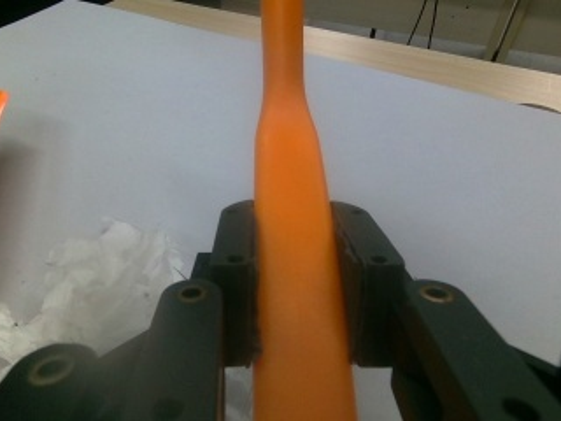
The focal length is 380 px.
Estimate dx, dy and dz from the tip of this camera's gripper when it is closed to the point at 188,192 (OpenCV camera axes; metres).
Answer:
(-0.058, -0.020, 0.116)

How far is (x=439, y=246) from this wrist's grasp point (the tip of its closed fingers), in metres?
0.116

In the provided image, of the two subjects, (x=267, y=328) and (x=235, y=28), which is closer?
(x=267, y=328)

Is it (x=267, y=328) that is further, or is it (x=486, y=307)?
(x=486, y=307)

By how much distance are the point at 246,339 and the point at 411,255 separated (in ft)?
0.446

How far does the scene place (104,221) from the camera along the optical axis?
0.698ft

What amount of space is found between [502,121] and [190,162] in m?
0.215

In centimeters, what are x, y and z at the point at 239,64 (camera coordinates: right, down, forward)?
(-3.7, -13.2, 34.0)

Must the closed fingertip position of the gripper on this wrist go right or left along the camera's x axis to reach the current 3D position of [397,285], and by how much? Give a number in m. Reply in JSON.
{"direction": "right", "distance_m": 0.021}

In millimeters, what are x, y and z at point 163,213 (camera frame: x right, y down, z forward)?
(-68, 1, 217)

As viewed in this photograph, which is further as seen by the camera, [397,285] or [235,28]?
[235,28]

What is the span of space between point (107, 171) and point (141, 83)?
11.4cm

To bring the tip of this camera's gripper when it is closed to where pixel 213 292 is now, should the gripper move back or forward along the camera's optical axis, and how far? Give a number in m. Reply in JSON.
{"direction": "back", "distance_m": 0.041}

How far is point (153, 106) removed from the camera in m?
0.296

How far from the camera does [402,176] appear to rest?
0.234 metres

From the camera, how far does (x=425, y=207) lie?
8.50 inches

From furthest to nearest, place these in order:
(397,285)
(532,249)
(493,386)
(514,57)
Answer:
(514,57) > (532,249) > (397,285) > (493,386)

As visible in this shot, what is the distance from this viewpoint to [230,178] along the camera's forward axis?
236mm

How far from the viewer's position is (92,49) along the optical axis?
1.224 ft

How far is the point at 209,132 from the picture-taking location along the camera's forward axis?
0.884ft

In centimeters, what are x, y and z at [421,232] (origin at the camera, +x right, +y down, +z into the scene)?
(7.4, 1.2, 20.4)

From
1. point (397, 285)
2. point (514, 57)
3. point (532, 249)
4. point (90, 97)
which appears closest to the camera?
point (397, 285)

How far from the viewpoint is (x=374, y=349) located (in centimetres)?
7.9

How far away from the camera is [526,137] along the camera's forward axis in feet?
0.841

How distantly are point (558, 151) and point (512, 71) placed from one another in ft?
0.489

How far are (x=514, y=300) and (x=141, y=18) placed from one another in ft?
1.465
